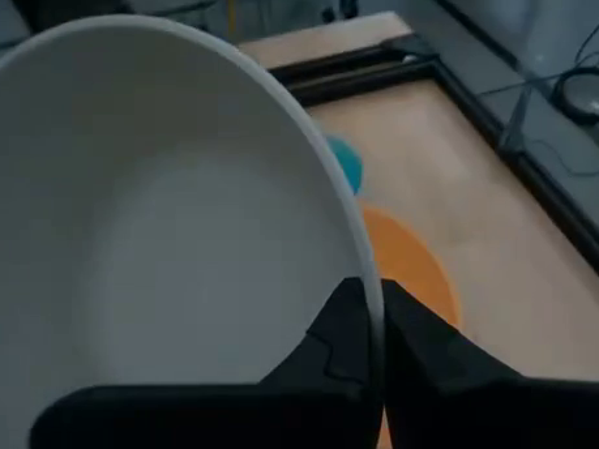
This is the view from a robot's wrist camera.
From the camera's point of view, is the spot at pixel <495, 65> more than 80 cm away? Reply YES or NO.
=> YES
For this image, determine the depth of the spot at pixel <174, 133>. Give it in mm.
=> 143 mm
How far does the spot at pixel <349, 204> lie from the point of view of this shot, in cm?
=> 8.4 cm
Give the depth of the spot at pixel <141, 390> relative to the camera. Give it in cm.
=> 3.7 cm
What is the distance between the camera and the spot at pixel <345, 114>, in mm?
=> 528 mm
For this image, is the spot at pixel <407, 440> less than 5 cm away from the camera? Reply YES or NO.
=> NO
